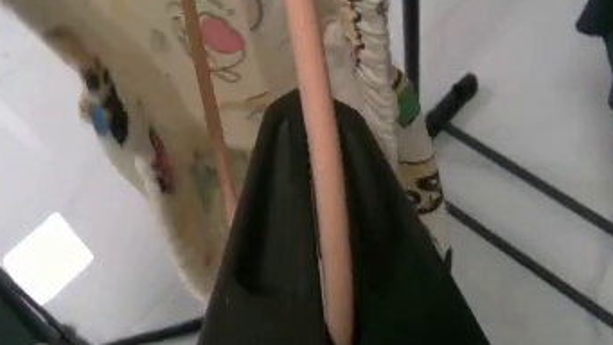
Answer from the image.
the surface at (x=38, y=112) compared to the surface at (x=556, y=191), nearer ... the surface at (x=556, y=191)
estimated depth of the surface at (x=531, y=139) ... 1.17 m
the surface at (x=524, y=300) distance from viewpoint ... 1.04 m
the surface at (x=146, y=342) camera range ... 1.07 m
